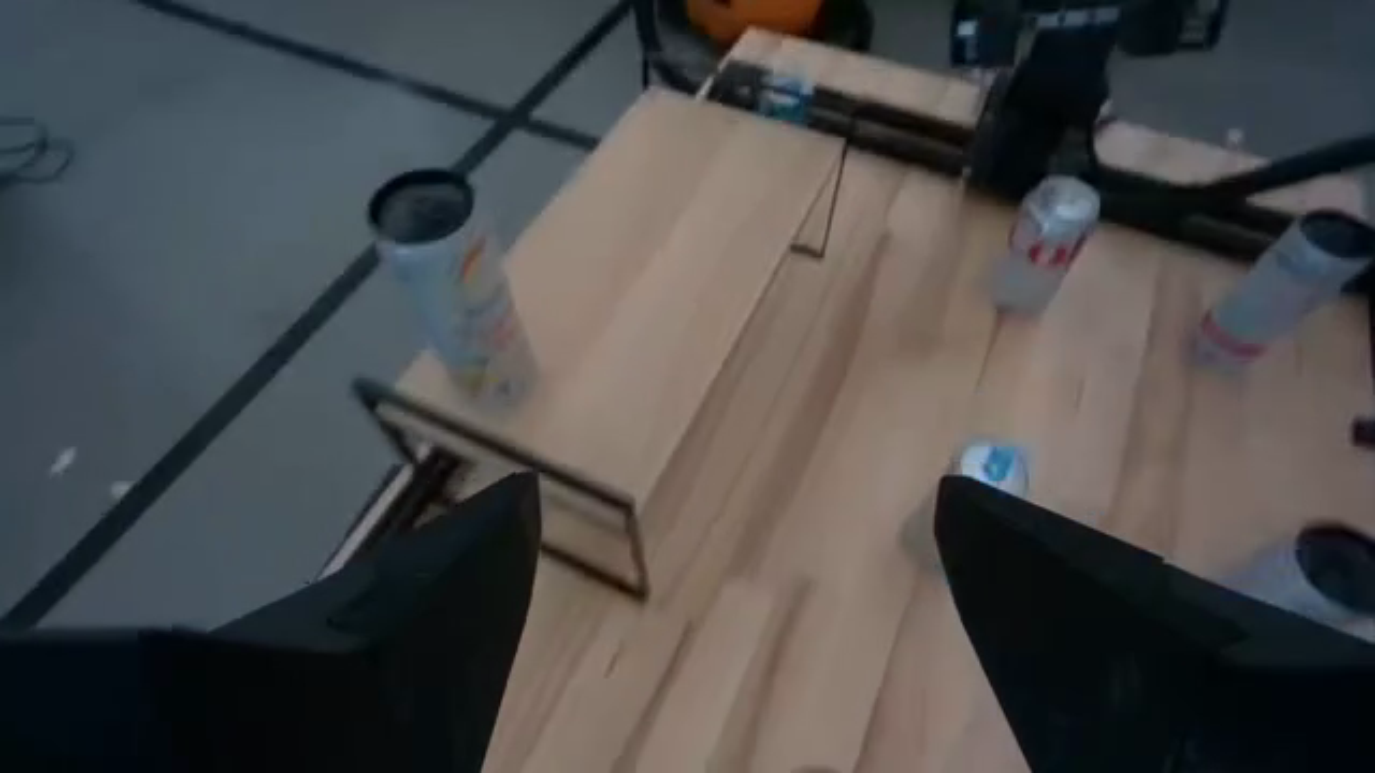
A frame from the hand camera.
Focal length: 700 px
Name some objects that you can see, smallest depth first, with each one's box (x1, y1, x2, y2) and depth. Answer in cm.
- silver soda can: [370, 170, 535, 410], 34.4 cm
- silver soda can: [1222, 524, 1375, 629], 39.6 cm
- silver soda can: [1195, 210, 1375, 371], 53.1 cm
- silver soda can: [990, 176, 1100, 313], 60.2 cm

